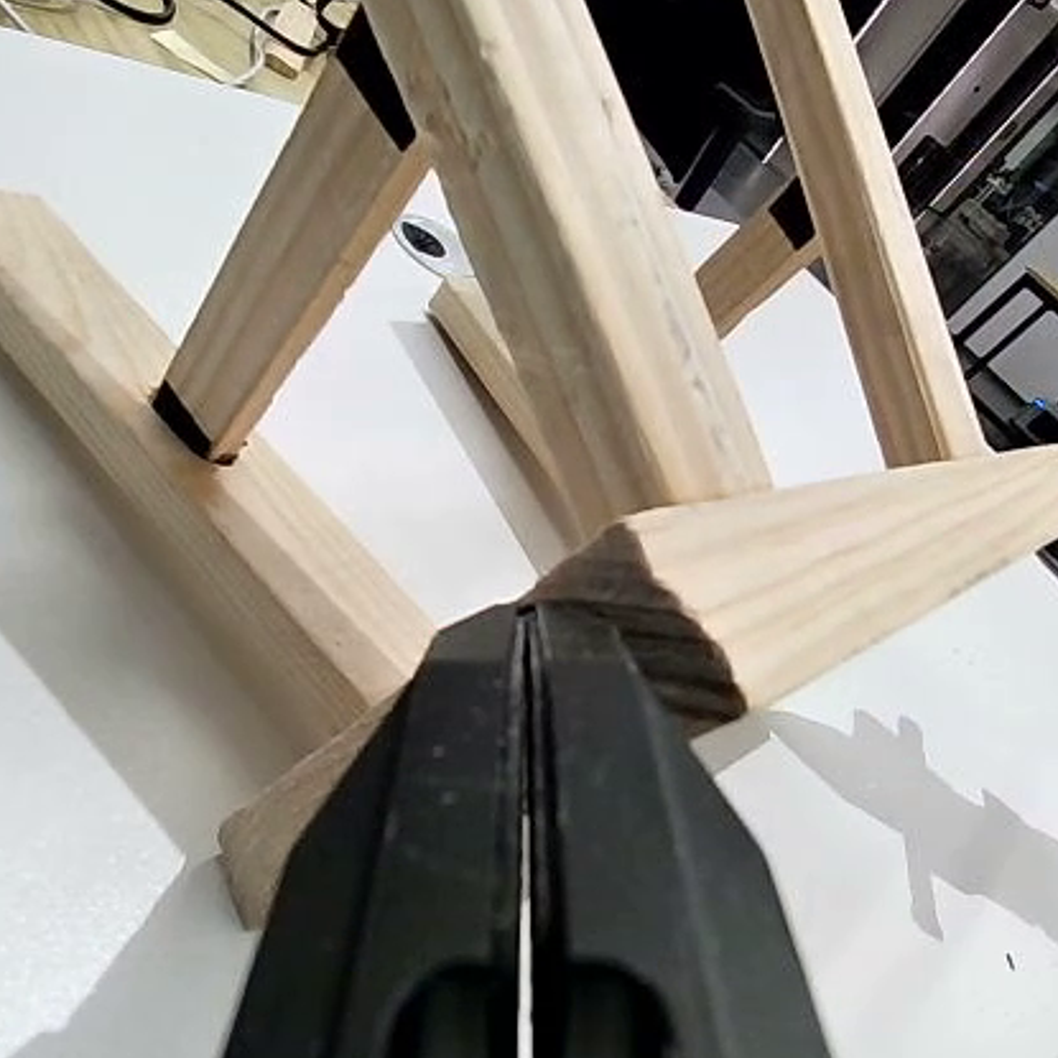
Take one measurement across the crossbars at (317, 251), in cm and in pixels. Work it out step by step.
Real span ≈ 2.5 cm
Edges: (248, 216), (357, 271)
Apparent span = √((357 − 248)² + (271 − 216)²) = 122 px
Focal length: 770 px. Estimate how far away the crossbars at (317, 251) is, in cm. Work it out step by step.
Depth = focal length × real span ÷ apparent span = 770 × 2.5 ÷ 122 = 15.8 cm
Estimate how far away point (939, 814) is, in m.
0.339
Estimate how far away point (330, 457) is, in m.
0.268
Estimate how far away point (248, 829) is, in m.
0.160
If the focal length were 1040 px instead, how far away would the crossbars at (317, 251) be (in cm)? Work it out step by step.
Depth = focal length × real span ÷ apparent span = 1040 × 2.5 ÷ 122 = 21.3 cm
